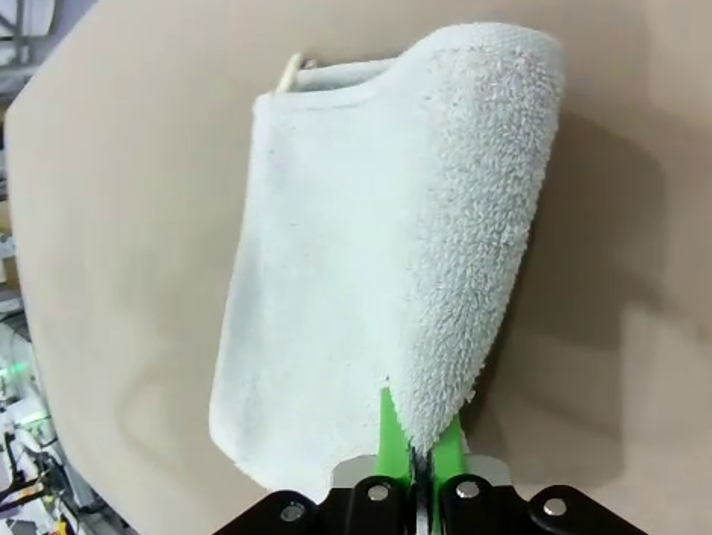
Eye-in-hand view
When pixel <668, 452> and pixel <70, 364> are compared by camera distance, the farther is pixel <70, 364>.
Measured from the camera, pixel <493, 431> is 8.6 in away.
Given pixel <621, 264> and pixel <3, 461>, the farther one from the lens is pixel <3, 461>.
